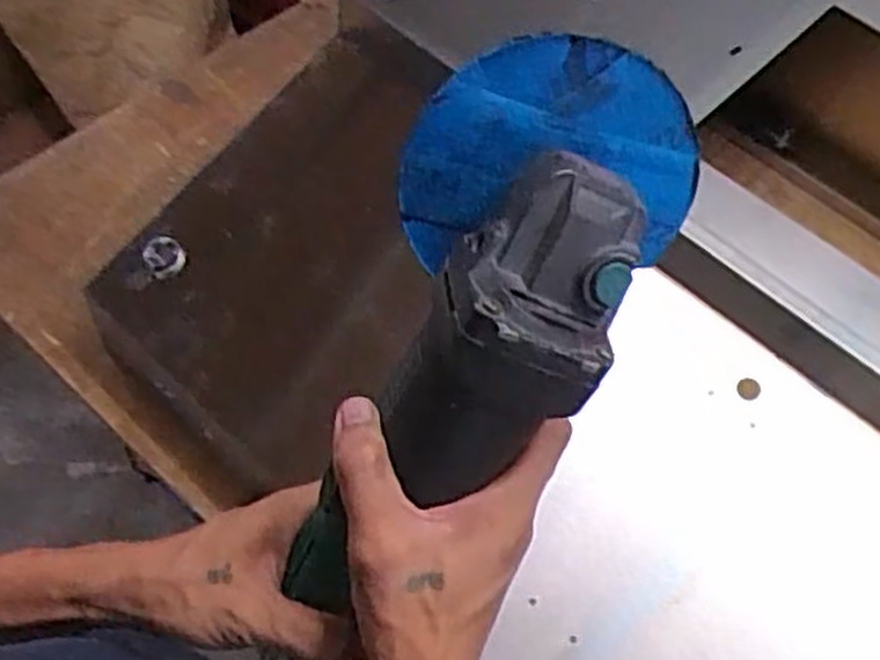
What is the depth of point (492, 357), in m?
0.34
